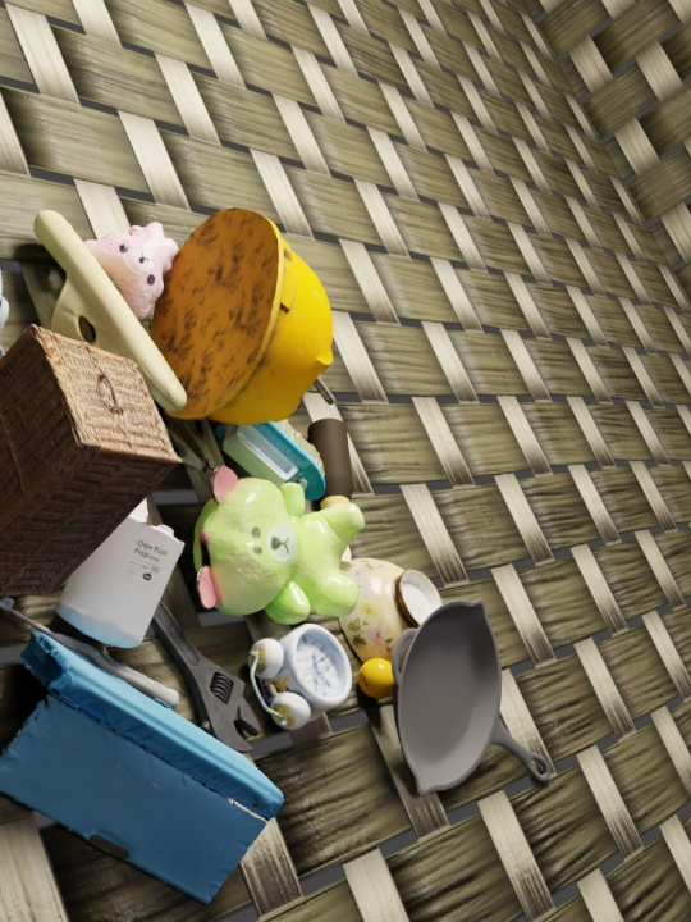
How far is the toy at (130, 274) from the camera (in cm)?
122.1
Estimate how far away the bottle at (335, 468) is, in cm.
129.3
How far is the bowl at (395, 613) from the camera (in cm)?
126.2
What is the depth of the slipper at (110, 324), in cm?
112.0
